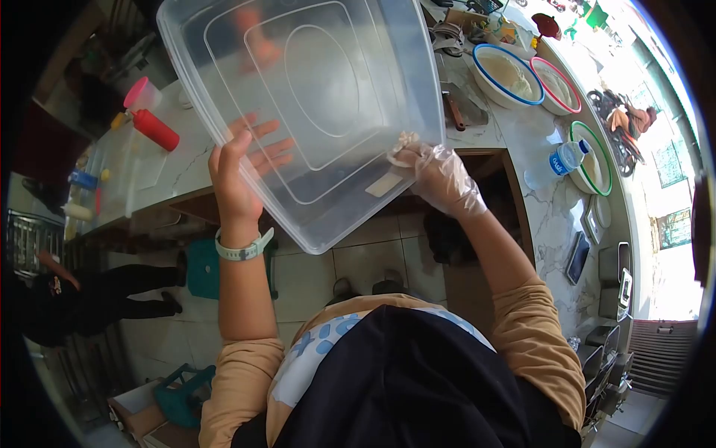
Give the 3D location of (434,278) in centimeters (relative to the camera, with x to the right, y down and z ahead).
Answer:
(42.1, 27.3, 119.7)

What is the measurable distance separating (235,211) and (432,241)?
2.910 ft

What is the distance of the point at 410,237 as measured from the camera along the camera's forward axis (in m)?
1.280

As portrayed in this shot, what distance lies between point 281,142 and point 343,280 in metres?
1.020

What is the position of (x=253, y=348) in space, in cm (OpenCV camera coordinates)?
(-14.0, 16.0, 25.5)

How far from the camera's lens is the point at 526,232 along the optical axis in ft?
1.634

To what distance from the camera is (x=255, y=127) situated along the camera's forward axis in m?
0.233

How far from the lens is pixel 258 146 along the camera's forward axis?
251 millimetres

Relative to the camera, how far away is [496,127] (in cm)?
53.3

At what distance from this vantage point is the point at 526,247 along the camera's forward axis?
19.72 inches

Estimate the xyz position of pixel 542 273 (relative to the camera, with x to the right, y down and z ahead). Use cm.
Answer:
(49.8, 12.1, 46.3)

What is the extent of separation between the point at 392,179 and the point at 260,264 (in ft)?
0.751

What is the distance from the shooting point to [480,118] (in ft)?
1.682

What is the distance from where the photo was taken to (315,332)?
0.249 meters

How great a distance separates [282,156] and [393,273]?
1.067m

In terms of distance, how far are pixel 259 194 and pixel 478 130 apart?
58.6 cm

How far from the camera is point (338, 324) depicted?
0.260m
